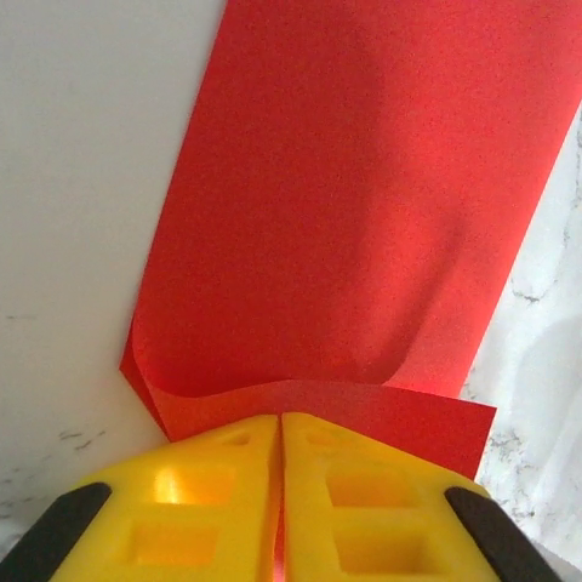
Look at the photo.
Q1. my fingertips and the red sheet at column 372, row 144, less than 0.03 meters apart?
a) No b) Yes
A1. a

